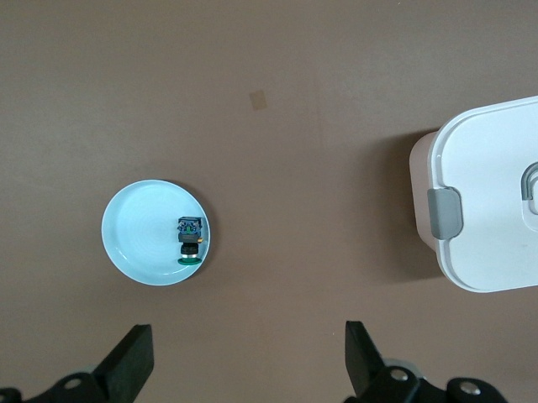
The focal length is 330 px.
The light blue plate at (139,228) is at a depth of 56 cm.
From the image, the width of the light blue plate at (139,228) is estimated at 18 cm.
